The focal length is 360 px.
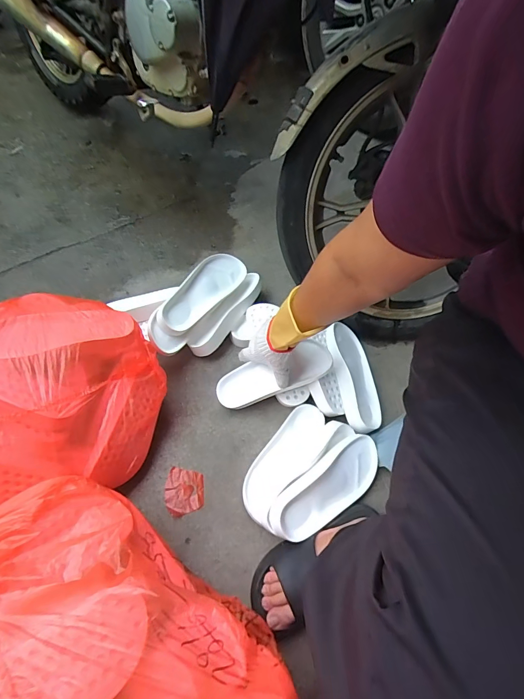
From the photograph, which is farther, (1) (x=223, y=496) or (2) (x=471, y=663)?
(1) (x=223, y=496)

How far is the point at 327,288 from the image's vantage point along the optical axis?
0.436 m

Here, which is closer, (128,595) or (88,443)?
(128,595)

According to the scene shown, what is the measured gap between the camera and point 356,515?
0.616 meters

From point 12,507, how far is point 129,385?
0.239 meters

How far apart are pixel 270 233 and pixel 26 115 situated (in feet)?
3.230

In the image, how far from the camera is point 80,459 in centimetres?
60.5

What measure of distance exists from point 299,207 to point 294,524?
0.586 meters

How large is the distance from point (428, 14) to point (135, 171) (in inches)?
35.68

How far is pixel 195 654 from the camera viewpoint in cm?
40.7

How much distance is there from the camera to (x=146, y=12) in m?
0.725

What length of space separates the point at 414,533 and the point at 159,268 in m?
0.883

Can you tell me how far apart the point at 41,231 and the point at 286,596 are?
106.2cm

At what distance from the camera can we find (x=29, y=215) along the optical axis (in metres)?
1.016

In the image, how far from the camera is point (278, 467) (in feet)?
2.135

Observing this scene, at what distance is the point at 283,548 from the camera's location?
1.946ft

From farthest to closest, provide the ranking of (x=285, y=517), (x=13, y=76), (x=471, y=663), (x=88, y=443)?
(x=13, y=76)
(x=88, y=443)
(x=285, y=517)
(x=471, y=663)

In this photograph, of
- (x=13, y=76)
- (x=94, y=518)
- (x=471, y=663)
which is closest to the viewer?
(x=471, y=663)

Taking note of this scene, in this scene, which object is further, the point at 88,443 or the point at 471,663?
the point at 88,443

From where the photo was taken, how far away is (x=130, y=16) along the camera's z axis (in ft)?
2.541

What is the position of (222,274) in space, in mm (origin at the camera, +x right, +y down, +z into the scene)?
(-92, -175, 831)

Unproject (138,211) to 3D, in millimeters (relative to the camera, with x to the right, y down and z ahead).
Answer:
(-367, -409, 1054)

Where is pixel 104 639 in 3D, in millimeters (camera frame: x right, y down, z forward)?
(-175, 322, 394)
